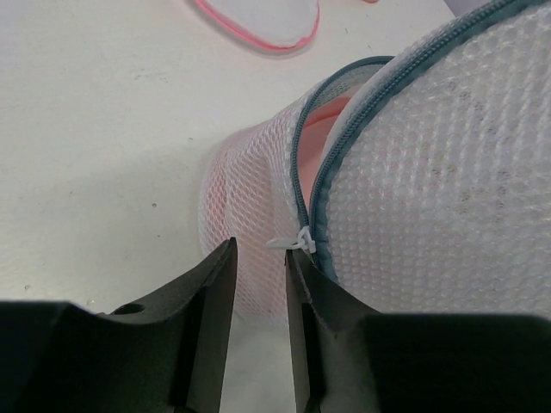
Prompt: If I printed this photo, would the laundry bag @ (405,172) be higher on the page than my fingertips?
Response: Yes.

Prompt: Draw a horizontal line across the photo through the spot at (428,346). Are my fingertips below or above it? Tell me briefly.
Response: The fingertips appear above the spot at (428,346) in the photo.

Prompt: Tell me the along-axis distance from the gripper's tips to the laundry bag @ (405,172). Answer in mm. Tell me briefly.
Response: Around 7 millimeters to go.

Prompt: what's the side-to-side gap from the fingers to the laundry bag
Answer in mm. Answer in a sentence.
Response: My estimate is 53 millimeters right.

